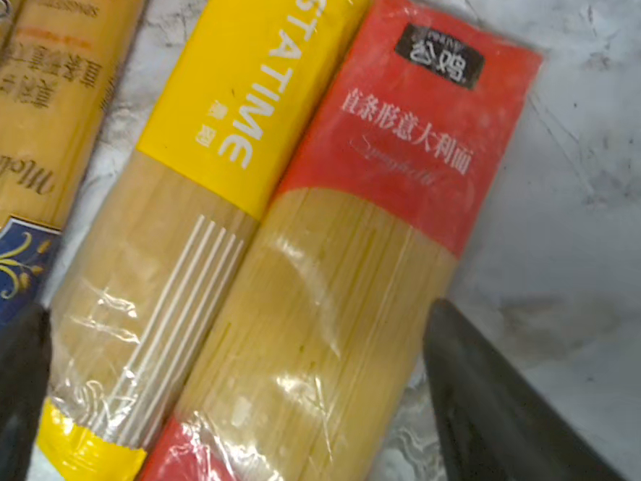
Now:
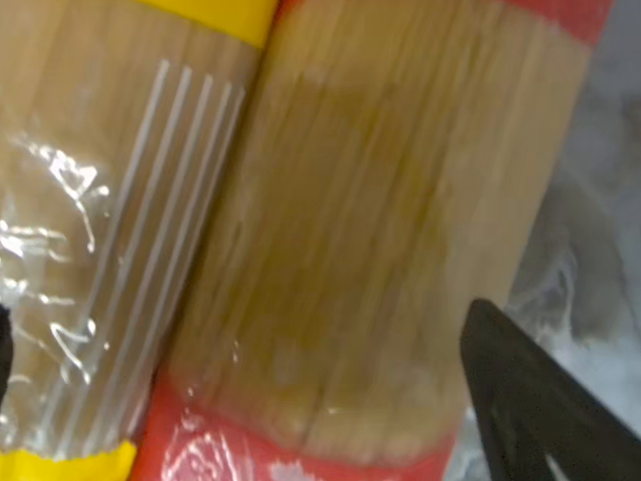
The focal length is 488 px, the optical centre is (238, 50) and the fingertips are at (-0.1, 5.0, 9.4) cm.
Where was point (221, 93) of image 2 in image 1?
[229, 240]
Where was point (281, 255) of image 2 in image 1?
[249, 345]
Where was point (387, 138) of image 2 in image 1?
[316, 283]
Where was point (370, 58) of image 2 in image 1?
[312, 233]
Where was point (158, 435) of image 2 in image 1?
[161, 449]
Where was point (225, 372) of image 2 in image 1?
[206, 412]
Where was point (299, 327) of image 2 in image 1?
[253, 393]
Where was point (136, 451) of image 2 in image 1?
[146, 455]
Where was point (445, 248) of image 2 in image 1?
[345, 360]
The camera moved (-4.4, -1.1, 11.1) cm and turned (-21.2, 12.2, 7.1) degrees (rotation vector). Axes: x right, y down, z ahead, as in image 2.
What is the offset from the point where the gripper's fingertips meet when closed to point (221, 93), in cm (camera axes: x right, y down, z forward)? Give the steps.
Same point in image 1: (229, 240)
Lens distortion: small
Corrected for the turn = (229, 240) rotated by (21.2, -12.2, -7.1) degrees = (138, 58)
Disparity in x = 138 - 221 = -83 px
Pixels from centre = 138 - 238 = -100 px
Depth = (focal length * move right - pixels from centre * move ahead) / disparity = (488 * (-4.4) - (-100) * 11.1) / (-83) = (-2147.2 - (-1110)) / (-83) = -1037.2 / (-83) = 12.5 cm
Right of the camera = (x - centre x) * depth / focal length = (221 - 238) * 12.5 / 488 = -0.4 cm
Down from the camera = (y - centre y) * depth / focal length = (93 - 50) * 12.5 / 488 = 1.1 cm
Offset = (right, down, depth) - fingertips = (-0.4, 1.1, 12.5) - (-0.1, 5.0, 9.4) = (-0.3, -3.9, 3.1) cm
Between the fingers? no
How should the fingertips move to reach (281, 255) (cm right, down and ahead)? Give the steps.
Same point in image 1: (249, 345)
Lens distortion: small, but non-square pixels can throw off triangulation
Depth ≈ 11.9 cm
Right of the camera ≈ 1.0 cm
Down from the camera ≈ 4.7 cm
Offset = (right, down, depth) - fingertips = (1.0, 4.7, 11.9) - (-0.1, 5.0, 9.4) = (1.1, -0.3, 2.5) cm
Between the fingers? no
